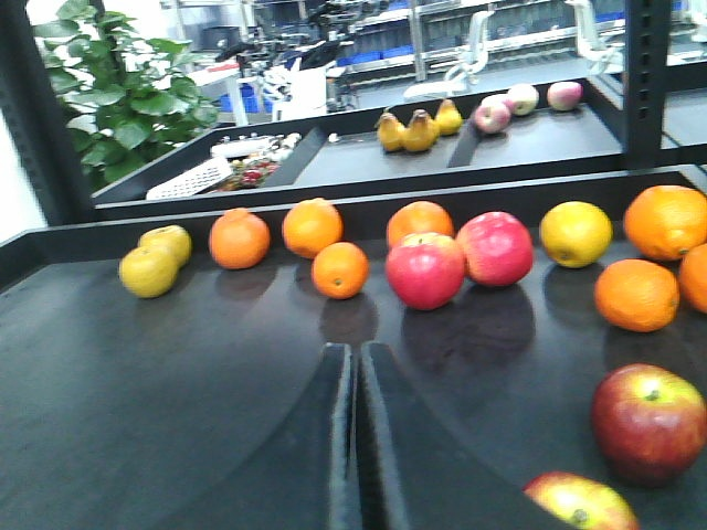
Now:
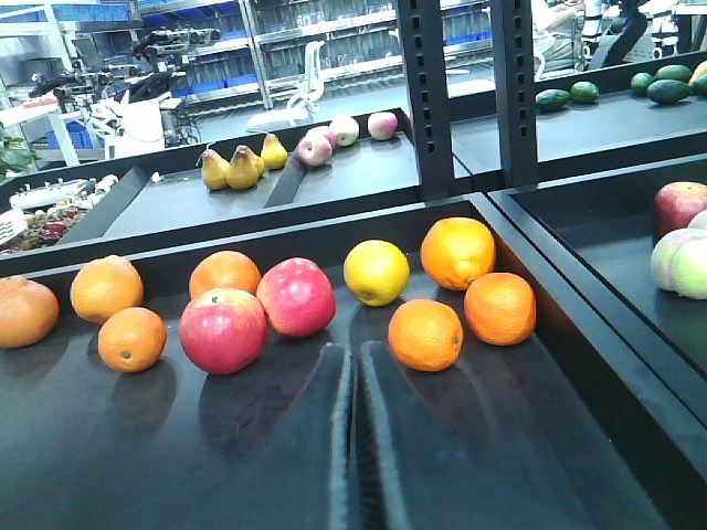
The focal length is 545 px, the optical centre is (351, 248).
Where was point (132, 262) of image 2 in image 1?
[334, 205]
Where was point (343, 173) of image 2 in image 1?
[521, 141]
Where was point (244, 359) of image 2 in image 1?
[445, 298]
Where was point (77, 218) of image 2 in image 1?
[270, 168]
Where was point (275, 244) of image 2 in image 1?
[465, 200]
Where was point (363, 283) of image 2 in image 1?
[563, 242]
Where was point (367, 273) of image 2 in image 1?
[567, 232]
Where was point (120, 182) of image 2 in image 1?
[305, 140]
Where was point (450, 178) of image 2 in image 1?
[656, 148]
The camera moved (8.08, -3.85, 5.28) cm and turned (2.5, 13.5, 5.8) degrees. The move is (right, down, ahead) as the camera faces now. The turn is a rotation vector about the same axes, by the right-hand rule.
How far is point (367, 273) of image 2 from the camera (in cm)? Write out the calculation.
In image 1: (567, 232)
Lens distortion: small
Corrected for the turn = (567, 232) rotated by (-2.5, -13.5, -5.8) degrees = (427, 242)
Parallax in x = 427 - 367 = 60 px
Pixels from centre = 427 - 351 = 76 px
Depth = (focal length * move right - pixels from centre * move ahead) / parallax = (545 * 8.08 - 76 * 5.28) / 60 = (4403.6 - 401.28) / 60 = 4002.32 / 60 = 66.7 cm
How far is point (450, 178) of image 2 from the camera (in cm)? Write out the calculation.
In image 1: (656, 148)
Lens distortion: small
Corrected for the turn = (656, 148) rotated by (-2.5, -13.5, -5.8) degrees = (494, 159)
Parallax in x = 494 - 450 = 44 px
Pixels from centre = 494 - 351 = 143 px
Depth = (focal length * move right - pixels from centre * move ahead) / parallax = (545 * 8.08 - 143 * 5.28) / 44 = (4403.6 - 755.04) / 44 = 3648.56 / 44 = 82.9 cm
